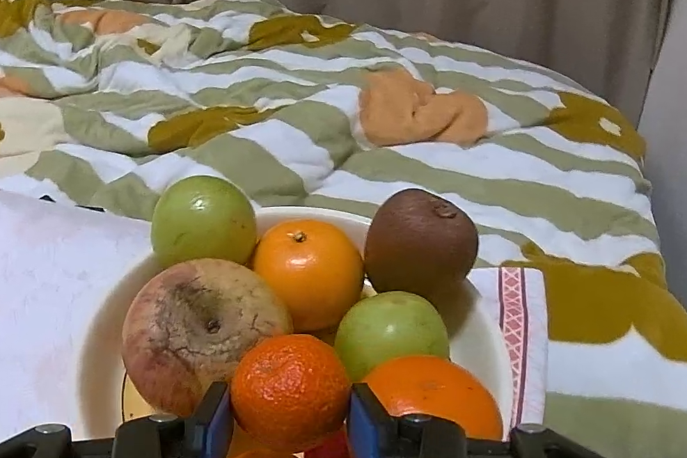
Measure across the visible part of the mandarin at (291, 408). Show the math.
Actual size ≈ 3.2 cm
Opposite edges: (291, 335), (291, 452)
Size in the image = 452 - 335 = 117 px
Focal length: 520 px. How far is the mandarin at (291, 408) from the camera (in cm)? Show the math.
Depth = focal length * actual size / size in the image = 520 * 3.2 / 117 = 14.2 cm
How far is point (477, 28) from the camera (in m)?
1.157
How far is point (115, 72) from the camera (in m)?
0.902
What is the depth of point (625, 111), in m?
1.024
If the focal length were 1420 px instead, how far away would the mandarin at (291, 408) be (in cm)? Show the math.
Depth = focal length * actual size / size in the image = 1420 * 3.2 / 117 = 38.8 cm
